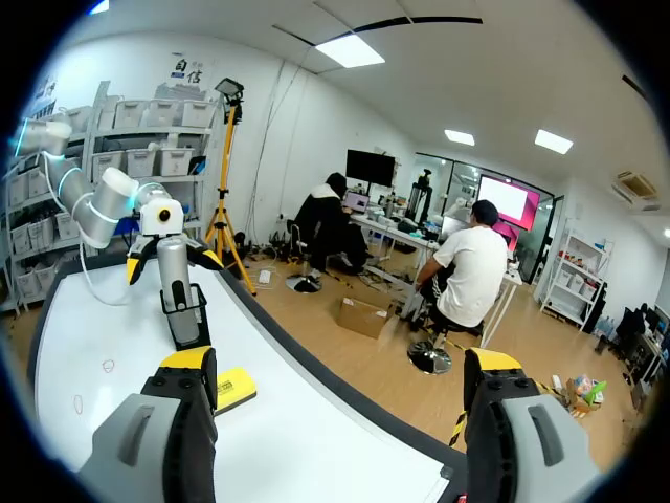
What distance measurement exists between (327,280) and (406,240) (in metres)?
1.040

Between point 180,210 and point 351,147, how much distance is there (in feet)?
12.468

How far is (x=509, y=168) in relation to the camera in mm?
4078

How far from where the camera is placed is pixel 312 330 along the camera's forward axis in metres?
1.606

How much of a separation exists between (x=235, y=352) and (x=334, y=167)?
11.646 feet

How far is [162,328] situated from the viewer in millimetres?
319

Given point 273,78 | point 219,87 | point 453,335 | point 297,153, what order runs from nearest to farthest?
point 219,87, point 453,335, point 273,78, point 297,153

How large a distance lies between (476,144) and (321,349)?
193.63 inches

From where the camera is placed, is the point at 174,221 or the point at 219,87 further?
the point at 219,87

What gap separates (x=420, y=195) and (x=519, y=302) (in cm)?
275.3

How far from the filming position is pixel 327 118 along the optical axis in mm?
2987

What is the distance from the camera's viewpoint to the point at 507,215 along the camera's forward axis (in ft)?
5.030

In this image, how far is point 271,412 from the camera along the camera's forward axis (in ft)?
0.815

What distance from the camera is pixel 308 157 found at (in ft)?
9.931

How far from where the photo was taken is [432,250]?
168.5 centimetres

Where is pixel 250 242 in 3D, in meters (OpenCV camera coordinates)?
(-1.135, -0.173, 2.640)

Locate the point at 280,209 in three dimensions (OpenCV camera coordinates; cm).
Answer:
(-84.4, -66.1, 297.1)

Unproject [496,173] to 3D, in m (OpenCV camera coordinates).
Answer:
(3.972, -2.102, 4.292)

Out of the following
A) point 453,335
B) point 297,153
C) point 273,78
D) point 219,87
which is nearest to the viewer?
point 219,87

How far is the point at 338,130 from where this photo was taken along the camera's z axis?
128.20 inches

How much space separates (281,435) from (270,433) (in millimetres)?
14

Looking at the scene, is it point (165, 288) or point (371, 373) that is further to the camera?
point (371, 373)

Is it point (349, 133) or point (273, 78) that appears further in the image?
point (349, 133)
